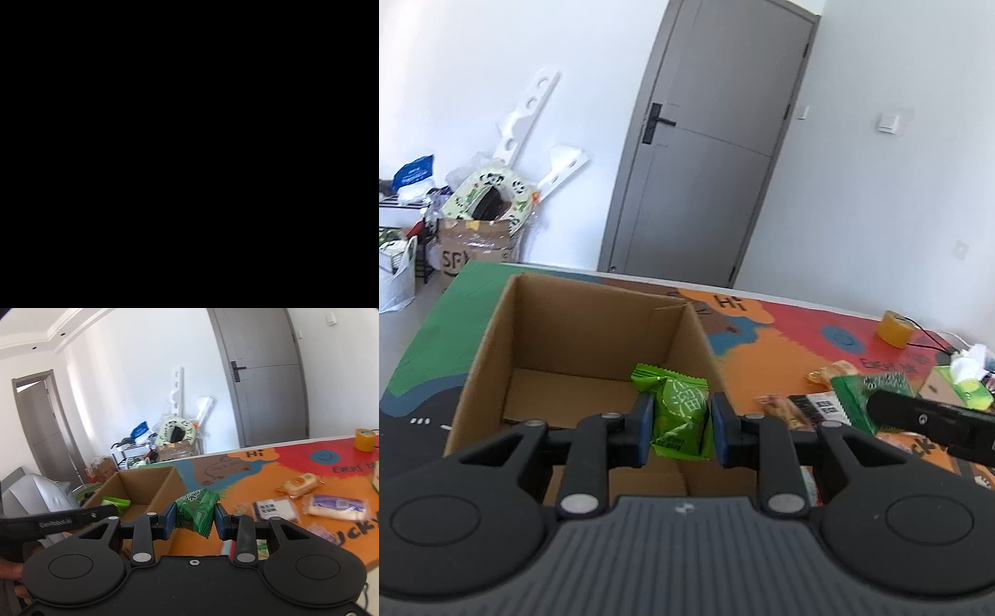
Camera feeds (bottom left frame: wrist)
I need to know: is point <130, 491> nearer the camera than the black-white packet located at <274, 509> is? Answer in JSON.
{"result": false}
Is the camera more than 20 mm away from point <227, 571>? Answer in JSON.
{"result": true}
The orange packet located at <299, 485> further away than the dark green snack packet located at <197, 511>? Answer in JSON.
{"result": true}
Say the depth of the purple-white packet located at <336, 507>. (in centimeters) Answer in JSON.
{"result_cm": 21.8}
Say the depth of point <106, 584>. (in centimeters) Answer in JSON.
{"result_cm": 3.9}
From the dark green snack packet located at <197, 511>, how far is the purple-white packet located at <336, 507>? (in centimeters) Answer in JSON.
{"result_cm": 25.4}
